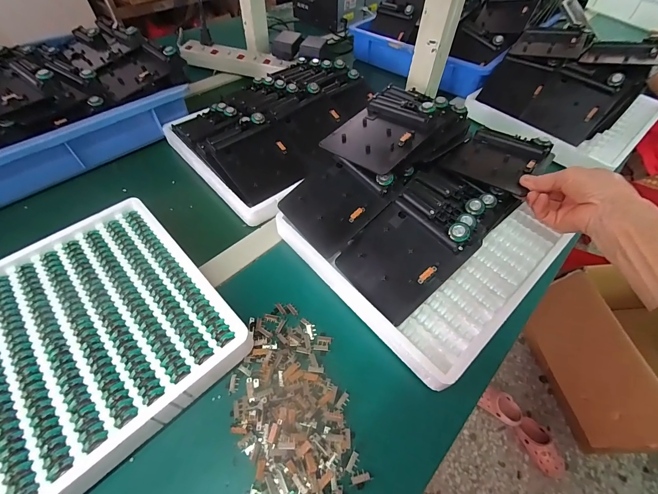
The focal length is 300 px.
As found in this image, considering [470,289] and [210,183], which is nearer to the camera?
[470,289]

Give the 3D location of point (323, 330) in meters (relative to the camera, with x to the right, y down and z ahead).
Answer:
(-0.007, 0.096, 0.344)

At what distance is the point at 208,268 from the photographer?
0.382m

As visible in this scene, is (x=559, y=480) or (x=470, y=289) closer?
(x=470, y=289)

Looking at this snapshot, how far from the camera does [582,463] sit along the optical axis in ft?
3.056

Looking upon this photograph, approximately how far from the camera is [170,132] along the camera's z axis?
1.749ft

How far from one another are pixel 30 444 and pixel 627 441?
3.777 feet

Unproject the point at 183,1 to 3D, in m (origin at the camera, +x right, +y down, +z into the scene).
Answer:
(-0.826, -1.393, 1.694)

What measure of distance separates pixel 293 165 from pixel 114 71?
0.369 meters

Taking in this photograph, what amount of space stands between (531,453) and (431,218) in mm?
1017

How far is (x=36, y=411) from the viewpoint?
0.261 m

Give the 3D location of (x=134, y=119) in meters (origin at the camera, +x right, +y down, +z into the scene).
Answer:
(-0.321, -0.211, 0.494)

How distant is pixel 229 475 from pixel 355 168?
348 millimetres

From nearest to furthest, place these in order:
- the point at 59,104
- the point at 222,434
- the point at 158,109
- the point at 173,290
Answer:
the point at 222,434
the point at 173,290
the point at 59,104
the point at 158,109

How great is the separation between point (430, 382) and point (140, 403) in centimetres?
27.3

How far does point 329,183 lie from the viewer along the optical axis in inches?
15.48

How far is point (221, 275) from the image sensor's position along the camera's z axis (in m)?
0.380

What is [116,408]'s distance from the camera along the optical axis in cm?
26.3

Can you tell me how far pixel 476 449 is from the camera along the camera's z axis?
3.048 feet

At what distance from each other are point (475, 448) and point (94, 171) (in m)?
1.215

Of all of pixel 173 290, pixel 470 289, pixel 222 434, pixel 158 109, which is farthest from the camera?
pixel 158 109

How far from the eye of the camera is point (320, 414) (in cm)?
28.6

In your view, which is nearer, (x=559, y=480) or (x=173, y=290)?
(x=173, y=290)
